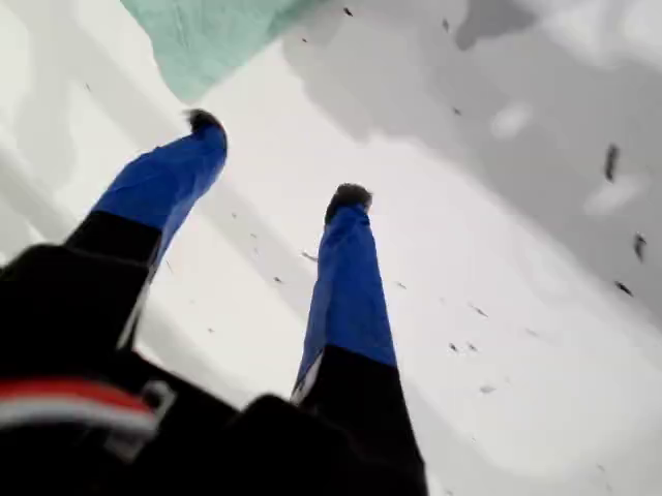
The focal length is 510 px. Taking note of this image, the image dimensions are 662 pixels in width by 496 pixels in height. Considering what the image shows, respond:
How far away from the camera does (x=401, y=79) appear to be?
19.6cm

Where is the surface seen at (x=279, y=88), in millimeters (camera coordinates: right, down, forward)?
(-22, -72, 230)

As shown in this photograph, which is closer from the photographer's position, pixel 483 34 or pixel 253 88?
pixel 483 34

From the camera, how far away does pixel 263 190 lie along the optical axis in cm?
27.2

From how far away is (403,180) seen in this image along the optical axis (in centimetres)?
22.0

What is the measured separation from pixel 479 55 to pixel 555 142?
1.59 inches

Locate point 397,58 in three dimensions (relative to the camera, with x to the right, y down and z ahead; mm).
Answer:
(26, -72, 193)

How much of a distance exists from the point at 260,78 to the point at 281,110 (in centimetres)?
1.7

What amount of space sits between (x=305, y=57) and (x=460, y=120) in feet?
0.23

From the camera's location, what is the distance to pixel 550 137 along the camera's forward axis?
17.9 cm

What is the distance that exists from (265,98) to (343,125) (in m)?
0.04

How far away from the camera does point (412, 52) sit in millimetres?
188

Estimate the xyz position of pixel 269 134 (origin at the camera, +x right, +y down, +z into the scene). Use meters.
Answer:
(-0.029, -0.056, 0.248)

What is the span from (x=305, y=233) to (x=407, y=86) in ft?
0.33

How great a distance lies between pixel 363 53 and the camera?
19.9cm

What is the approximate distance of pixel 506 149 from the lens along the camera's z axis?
189 millimetres

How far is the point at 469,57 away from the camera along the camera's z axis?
179 mm

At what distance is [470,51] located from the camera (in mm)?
178
